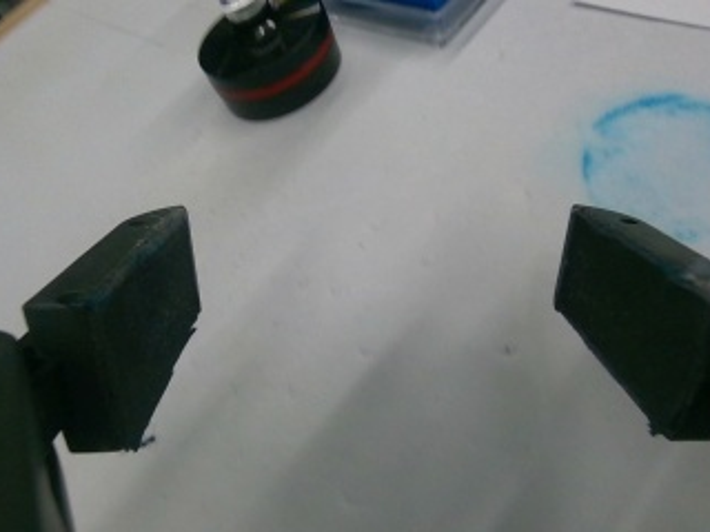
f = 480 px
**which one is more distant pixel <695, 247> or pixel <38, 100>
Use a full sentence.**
Checking pixel <695, 247> against pixel <38, 100>, the farther from the camera turns out to be pixel <38, 100>.

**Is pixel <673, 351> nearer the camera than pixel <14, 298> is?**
Yes.

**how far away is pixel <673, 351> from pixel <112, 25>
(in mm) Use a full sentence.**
A string stretched from pixel <112, 25> to pixel <673, 351> would measure 320 mm.

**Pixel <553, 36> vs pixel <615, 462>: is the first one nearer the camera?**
No.

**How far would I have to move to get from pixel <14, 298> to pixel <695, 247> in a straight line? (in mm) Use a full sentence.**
The Euclidean distance from pixel <14, 298> to pixel <695, 247> measures 222 mm.

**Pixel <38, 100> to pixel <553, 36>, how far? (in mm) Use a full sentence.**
Measured in 3D, the distance from pixel <38, 100> to pixel <553, 36> is 258 mm.

